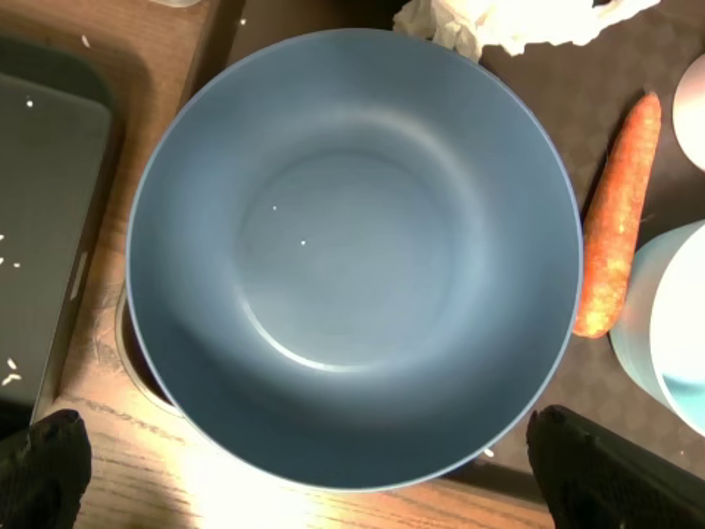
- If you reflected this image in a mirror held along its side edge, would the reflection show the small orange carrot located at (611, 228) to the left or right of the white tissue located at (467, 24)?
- Left
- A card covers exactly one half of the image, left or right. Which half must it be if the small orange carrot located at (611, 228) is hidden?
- Right
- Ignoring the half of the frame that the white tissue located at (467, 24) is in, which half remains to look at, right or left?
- Left
